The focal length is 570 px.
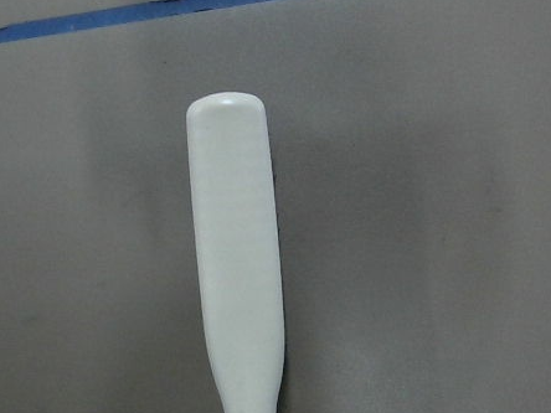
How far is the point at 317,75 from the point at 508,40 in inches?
4.15

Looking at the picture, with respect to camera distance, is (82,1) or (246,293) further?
(82,1)

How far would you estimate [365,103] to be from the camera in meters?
0.33

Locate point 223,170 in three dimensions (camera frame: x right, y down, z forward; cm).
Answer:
(-2.5, -1.8, 27.9)

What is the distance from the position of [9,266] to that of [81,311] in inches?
2.05

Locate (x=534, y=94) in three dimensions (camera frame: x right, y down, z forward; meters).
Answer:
(0.141, -0.061, 0.324)

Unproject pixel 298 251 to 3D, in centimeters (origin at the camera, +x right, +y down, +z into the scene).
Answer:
(1.3, 2.6, 32.9)

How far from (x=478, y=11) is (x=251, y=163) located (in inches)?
6.18

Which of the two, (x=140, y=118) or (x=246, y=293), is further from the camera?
(x=140, y=118)

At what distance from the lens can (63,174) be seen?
0.33 meters

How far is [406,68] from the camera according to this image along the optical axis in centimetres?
32.7

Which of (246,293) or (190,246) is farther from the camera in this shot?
(190,246)

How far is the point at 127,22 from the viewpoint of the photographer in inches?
13.04

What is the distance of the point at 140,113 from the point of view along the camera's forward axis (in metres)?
0.33

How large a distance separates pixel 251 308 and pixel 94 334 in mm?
111

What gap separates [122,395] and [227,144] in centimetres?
16.5

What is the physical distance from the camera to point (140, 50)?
331 mm

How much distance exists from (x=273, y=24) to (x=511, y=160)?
0.15m

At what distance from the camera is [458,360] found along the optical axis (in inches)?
12.86

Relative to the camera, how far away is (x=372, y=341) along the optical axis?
0.33 meters

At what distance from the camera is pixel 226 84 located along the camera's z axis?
33.0cm
